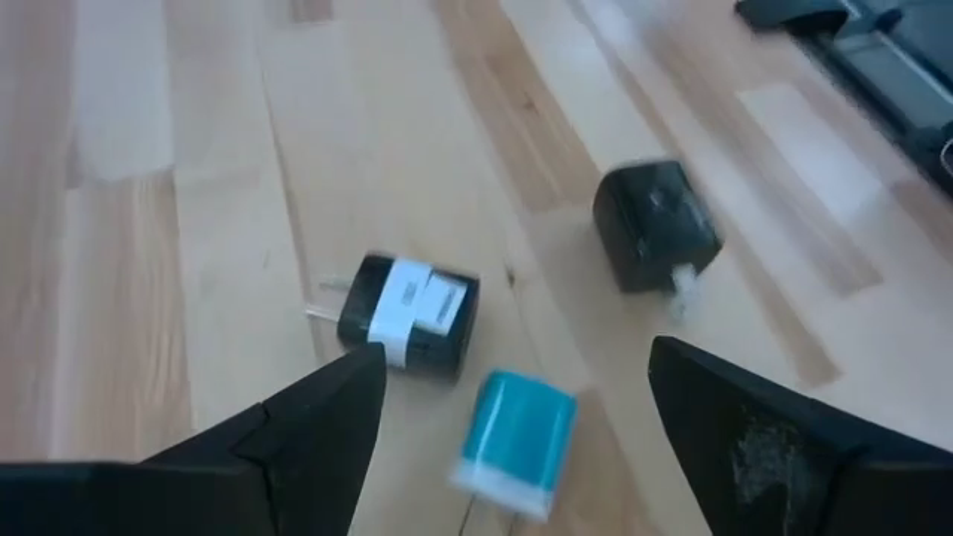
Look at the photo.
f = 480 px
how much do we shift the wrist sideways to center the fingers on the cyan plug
left by 0.001 metres
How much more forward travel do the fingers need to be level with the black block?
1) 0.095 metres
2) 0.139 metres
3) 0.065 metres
3) 0.065 metres
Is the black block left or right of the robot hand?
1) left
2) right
2) right
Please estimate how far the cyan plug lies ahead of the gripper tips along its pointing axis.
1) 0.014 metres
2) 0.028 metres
1) 0.014 metres
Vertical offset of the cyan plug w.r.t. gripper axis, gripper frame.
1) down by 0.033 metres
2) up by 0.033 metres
1) down by 0.033 metres
